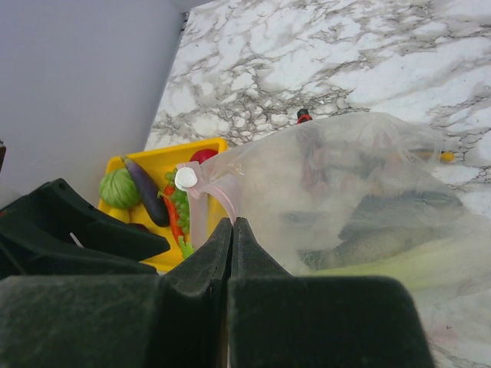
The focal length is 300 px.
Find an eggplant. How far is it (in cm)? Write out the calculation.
Position in the image: (154, 205)
Endpoints: (139, 193), (157, 185)
Span in the image = √((157 − 139)² + (193 − 185)²) = 20 px
Physical span ≈ 4.0 cm
Distance = focal length × physical span / span in the image = 300 × 4.0 / 20 = 60.0 cm
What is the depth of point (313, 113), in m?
0.522
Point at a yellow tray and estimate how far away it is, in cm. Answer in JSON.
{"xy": [159, 161], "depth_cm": 68.0}
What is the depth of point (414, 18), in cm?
46.4
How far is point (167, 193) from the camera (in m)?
0.612
